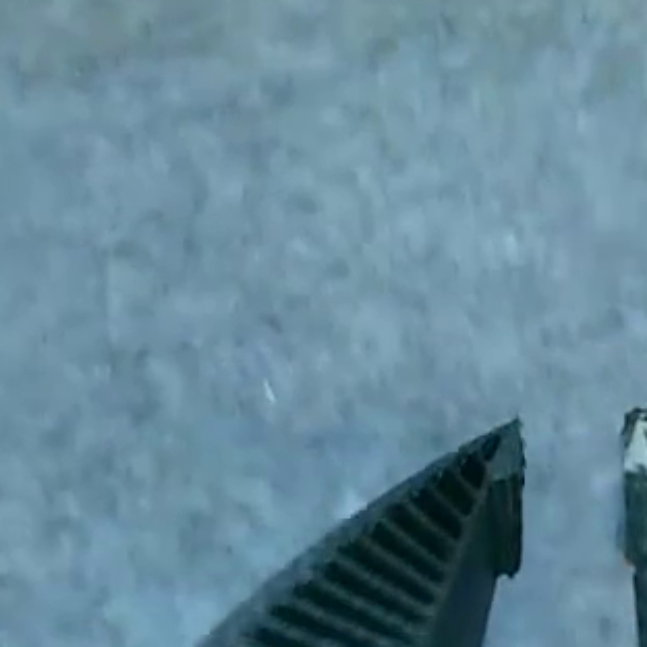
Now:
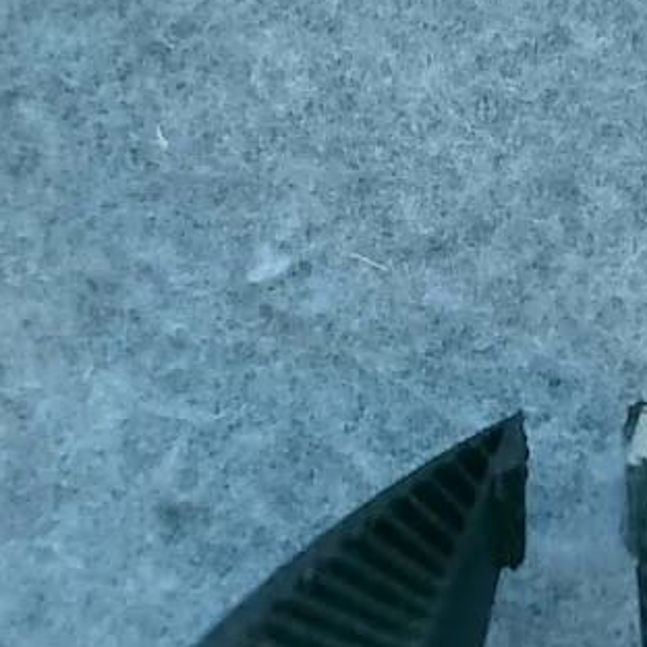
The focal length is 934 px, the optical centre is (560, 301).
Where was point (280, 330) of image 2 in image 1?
hidden
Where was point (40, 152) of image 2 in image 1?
[163, 403]
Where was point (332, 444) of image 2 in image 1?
out of view
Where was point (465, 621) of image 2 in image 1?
on the gripper
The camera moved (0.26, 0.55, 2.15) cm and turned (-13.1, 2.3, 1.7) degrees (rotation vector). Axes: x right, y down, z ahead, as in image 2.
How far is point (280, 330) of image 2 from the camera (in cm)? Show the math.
Same point in image 1: hidden, so can't triangulate
Depth ~ 14.9 cm
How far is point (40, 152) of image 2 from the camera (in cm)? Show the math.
Same point in image 1: (163, 403)
Lens distortion: small
With the camera's turn undone = (163, 403) rotated by (13.1, -2.3, -1.7) degrees = (118, 201)
Parallax in x = 118 - 40 = 78 px
Pixels from centre = 118 - 560 = -442 px
Depth = (focal length * move right - pixels from centre * move ahead) / parallax = (934 * 0.26 - (-442) * 2.15) / 78 = (242.84 - (-950.3)) / 78 = 1193.14 / 78 = 15.3 cm
